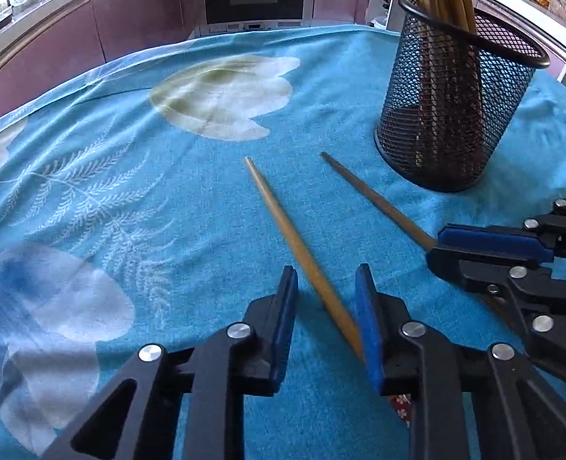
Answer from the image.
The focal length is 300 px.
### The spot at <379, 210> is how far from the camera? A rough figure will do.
15 centimeters

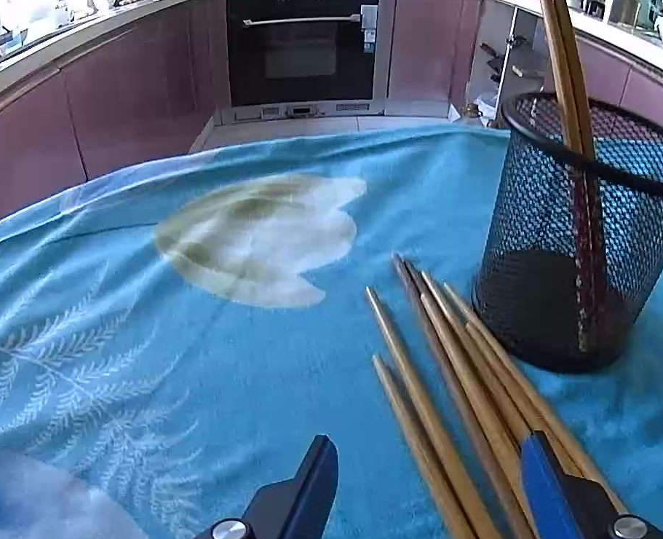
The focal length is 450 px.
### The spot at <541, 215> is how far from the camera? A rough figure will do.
15 centimeters

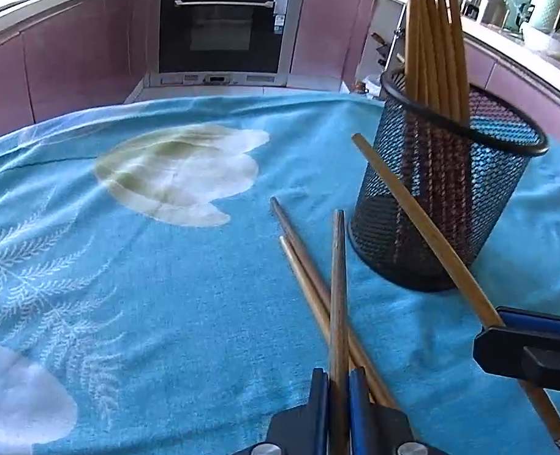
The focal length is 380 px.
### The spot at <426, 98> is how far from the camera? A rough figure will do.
18 centimeters

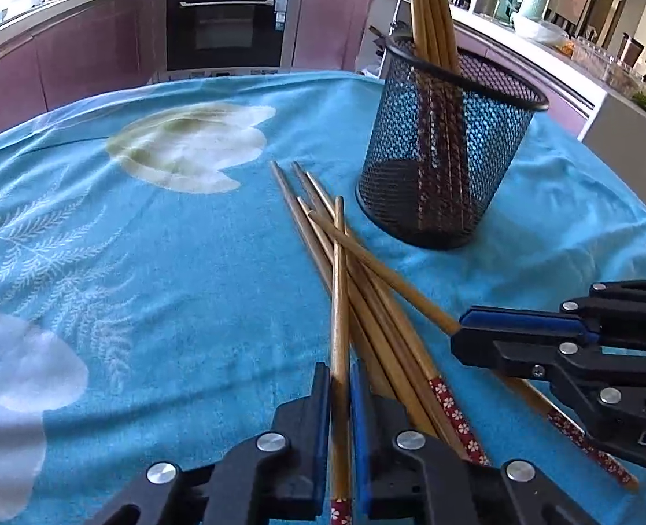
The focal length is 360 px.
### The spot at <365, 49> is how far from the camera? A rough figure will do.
182 centimeters

